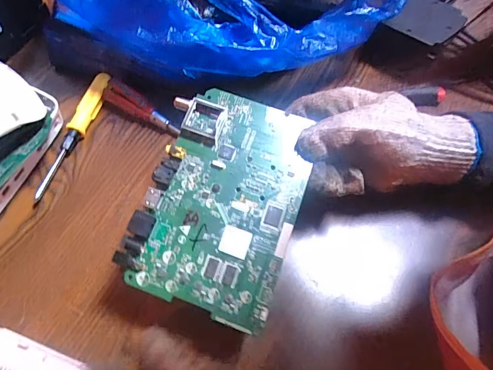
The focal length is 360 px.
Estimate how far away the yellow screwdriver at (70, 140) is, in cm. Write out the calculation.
Opposite edges: (107, 73), (34, 205)
Actual size parallel to the image plane: about 15.8 cm
Size in the image = sqrt((107 - 34)^2 + (205 - 73)^2) = 151 px
Depth = focal length * actual size / size in the image = 360 * 15.8 / 151 = 37.7 cm
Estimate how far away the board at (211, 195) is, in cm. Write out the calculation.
Opposite edges: (249, 99), (169, 302)
Actual size parallel to the image plane: about 16.1 cm
Size in the image = sqrt((249 - 169)^2 + (302 - 99)^2) = 218 px
Depth = focal length * actual size / size in the image = 360 * 16.1 / 218 = 26.6 cm
